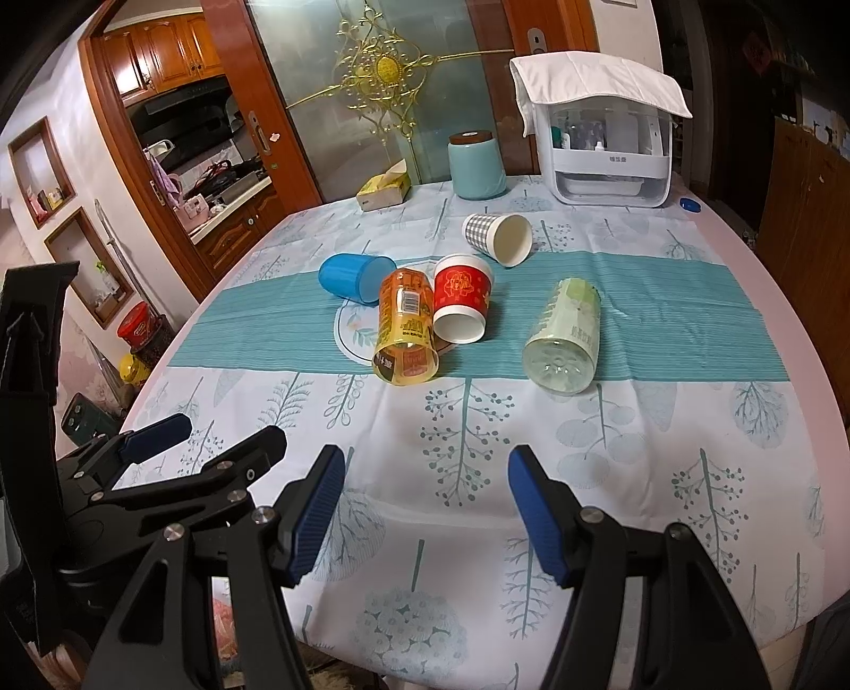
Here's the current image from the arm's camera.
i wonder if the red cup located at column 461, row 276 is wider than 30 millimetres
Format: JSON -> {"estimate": true}
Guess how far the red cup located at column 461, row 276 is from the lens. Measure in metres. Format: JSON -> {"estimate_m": 0.325}
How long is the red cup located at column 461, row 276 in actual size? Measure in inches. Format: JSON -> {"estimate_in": 3.8}
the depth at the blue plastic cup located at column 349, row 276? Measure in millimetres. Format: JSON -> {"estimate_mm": 396}
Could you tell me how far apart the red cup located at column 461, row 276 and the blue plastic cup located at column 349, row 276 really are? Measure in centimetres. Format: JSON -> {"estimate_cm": 15.3}
